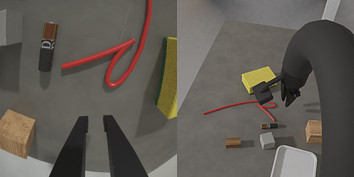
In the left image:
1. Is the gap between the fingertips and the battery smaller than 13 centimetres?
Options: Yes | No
Yes
